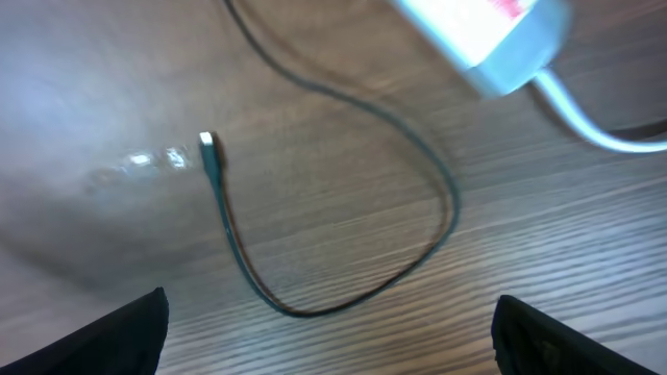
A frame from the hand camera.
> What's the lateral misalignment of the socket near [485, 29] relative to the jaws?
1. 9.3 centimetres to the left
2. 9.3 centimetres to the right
2
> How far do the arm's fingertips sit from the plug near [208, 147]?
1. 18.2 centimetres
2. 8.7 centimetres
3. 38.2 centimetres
1
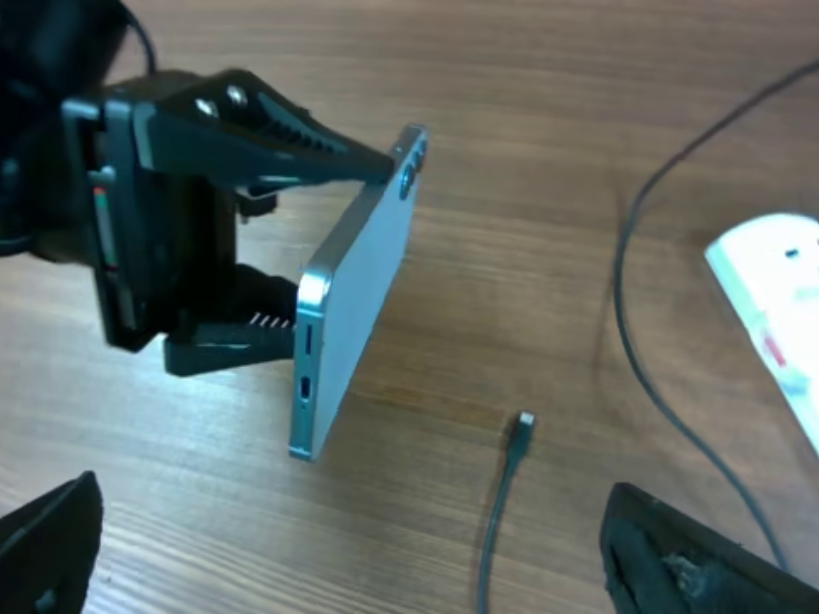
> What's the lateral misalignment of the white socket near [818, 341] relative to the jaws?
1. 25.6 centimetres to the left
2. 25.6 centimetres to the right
2
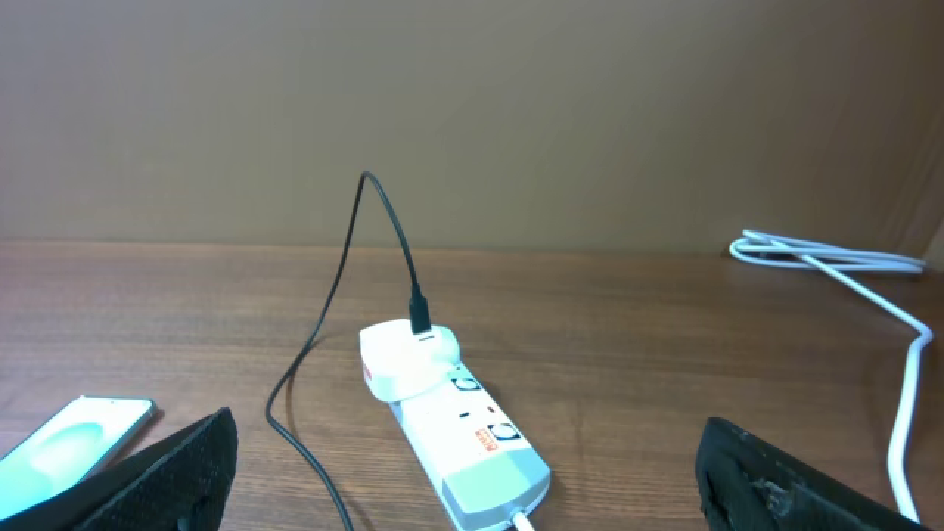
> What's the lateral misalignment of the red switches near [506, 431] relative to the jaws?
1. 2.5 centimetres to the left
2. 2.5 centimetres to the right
2
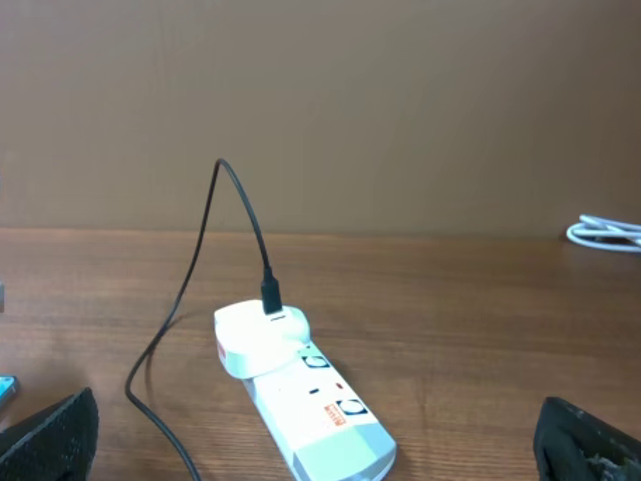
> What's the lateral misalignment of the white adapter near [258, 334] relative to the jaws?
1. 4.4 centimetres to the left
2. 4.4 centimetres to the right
1
